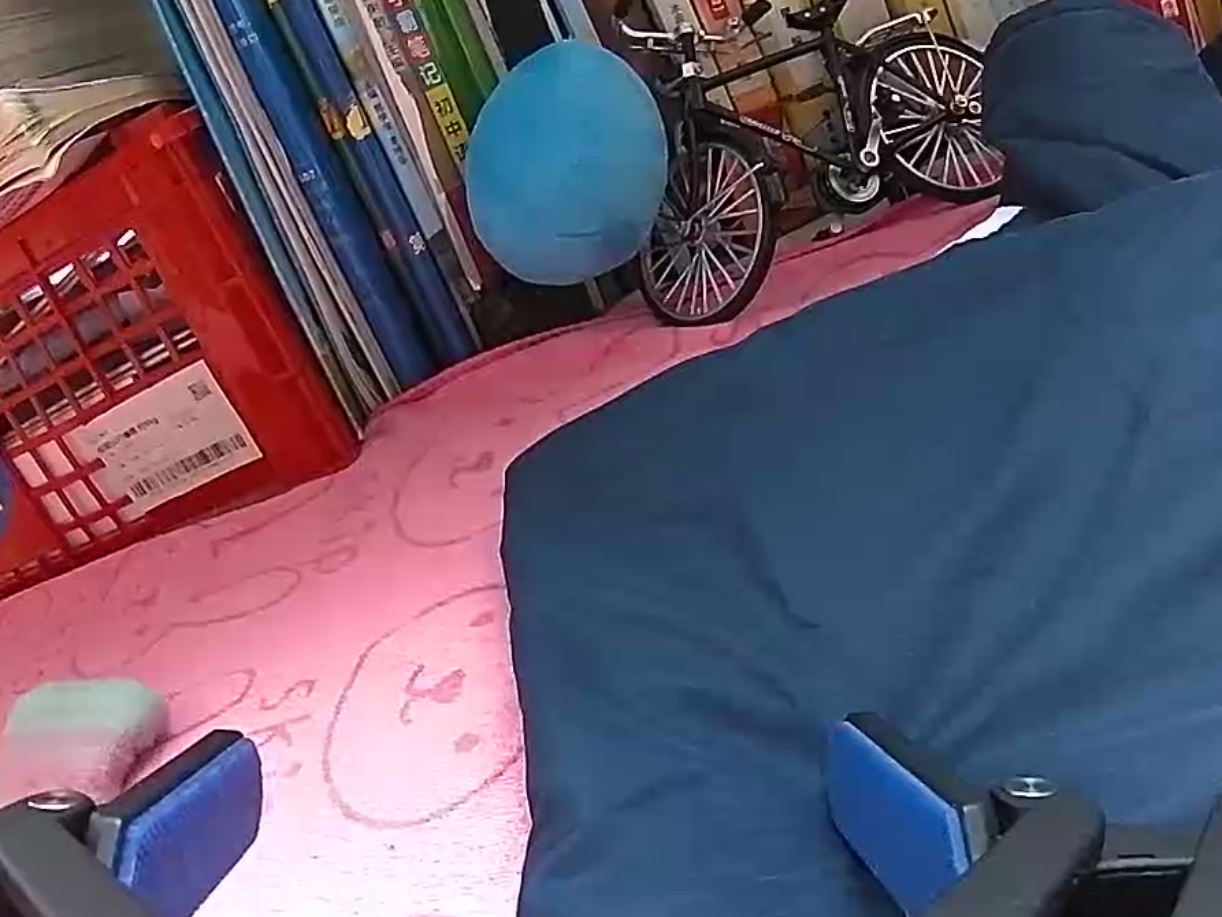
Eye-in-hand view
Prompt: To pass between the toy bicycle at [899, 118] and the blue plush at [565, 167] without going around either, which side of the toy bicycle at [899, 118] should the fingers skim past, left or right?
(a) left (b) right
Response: a

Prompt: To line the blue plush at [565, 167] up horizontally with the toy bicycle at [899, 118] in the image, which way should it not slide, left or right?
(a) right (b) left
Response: b

